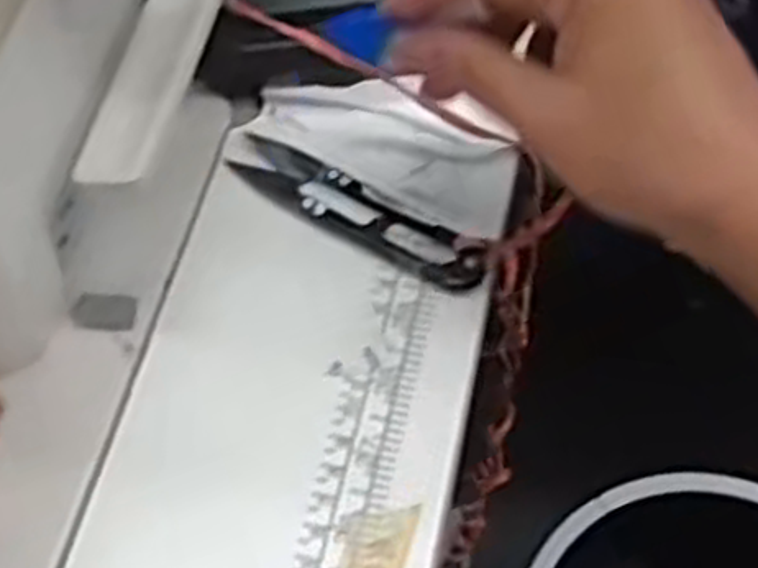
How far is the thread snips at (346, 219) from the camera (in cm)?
43.3
